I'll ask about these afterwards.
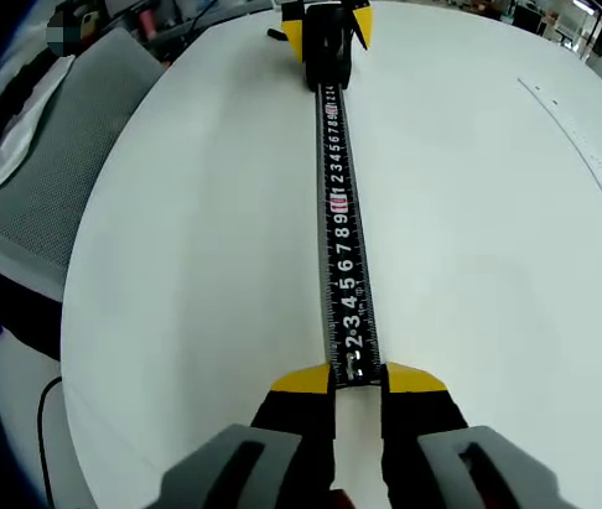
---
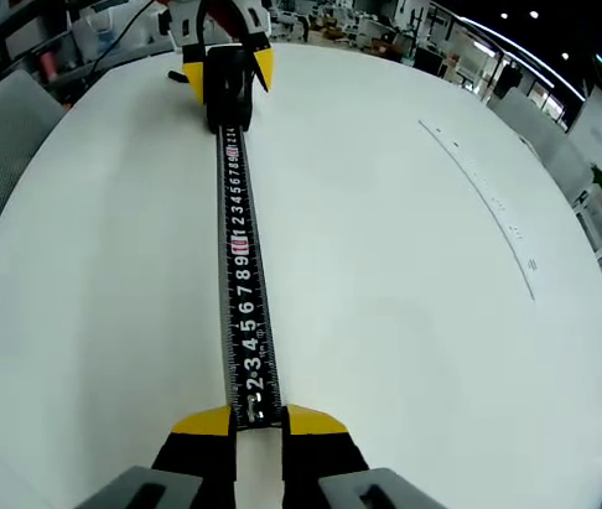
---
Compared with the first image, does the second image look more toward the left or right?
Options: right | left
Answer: right
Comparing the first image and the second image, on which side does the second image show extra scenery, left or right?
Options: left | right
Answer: right
